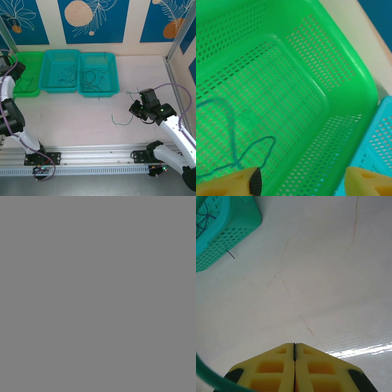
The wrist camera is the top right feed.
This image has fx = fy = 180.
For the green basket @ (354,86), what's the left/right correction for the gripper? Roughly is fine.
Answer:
10 cm right
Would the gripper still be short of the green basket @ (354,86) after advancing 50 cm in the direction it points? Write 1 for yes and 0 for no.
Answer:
0
